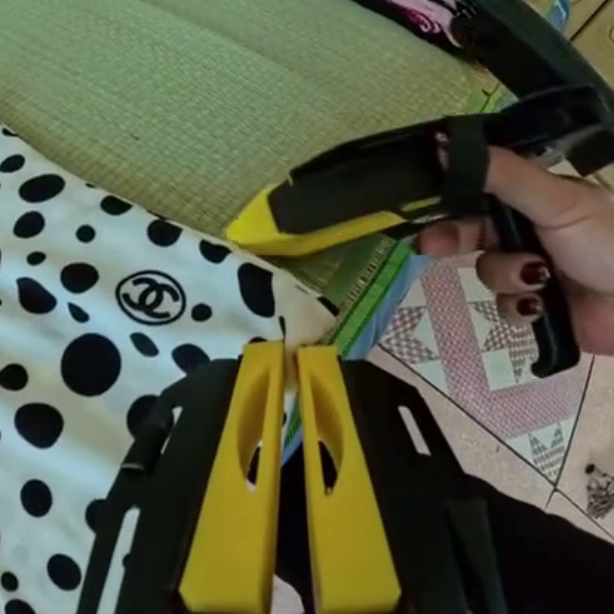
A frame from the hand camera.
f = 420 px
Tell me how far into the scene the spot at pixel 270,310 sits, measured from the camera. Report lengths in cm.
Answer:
About 25.0 centimeters
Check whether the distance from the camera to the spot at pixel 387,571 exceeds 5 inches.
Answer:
No
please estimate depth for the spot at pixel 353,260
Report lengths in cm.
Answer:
About 28.4 centimeters
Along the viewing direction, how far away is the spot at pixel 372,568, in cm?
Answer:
About 6.1 centimeters
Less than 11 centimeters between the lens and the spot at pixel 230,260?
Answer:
No
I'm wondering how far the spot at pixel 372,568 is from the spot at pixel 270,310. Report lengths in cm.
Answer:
About 19.6 centimeters
